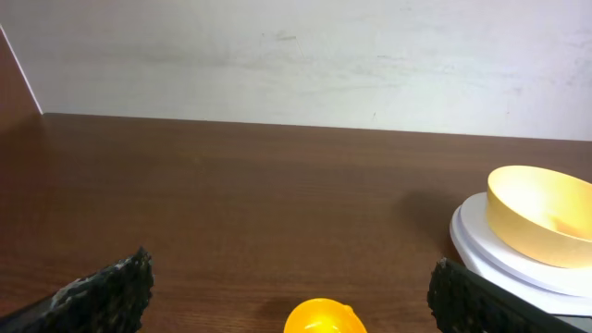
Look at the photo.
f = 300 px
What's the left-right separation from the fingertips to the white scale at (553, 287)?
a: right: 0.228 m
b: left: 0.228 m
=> a
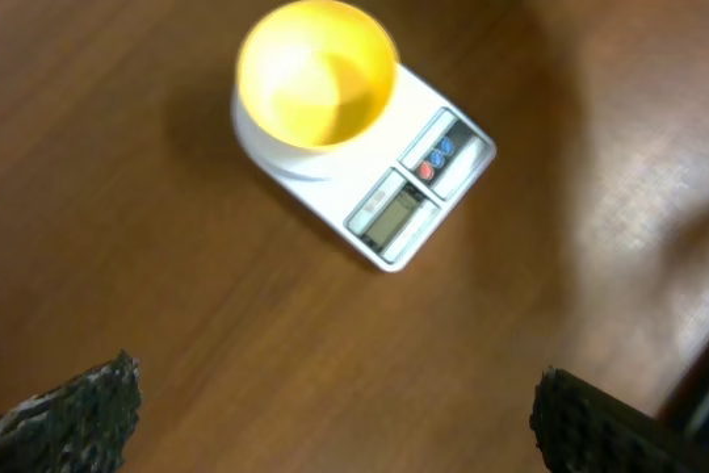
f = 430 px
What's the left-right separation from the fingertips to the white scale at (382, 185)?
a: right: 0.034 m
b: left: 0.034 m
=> a
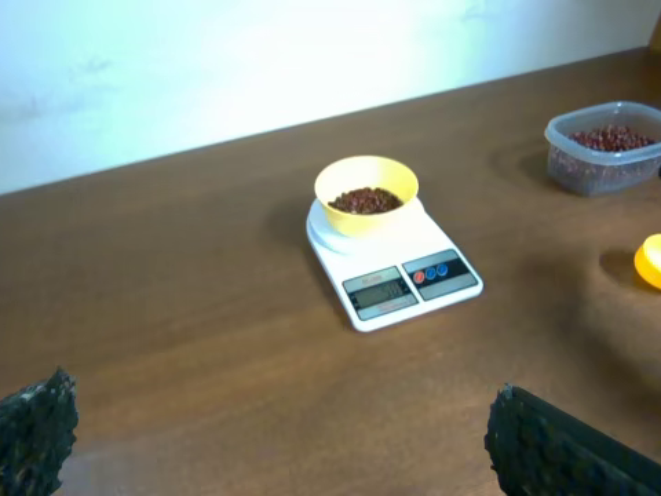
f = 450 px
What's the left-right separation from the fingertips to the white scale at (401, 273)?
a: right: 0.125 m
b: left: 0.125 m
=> a
